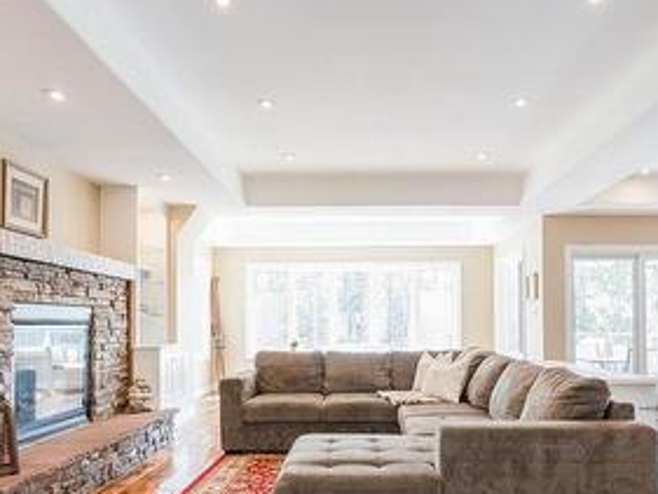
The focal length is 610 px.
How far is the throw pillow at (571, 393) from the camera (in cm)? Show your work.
Opposite edges: (525, 398), (611, 398)
Physical span ≈ 37.1 cm
Span in the image = 611 - 525 = 86 px
Distance from the camera = focal length × physical span / span in the image = 610 × 37.1 / 86 = 263.2 cm
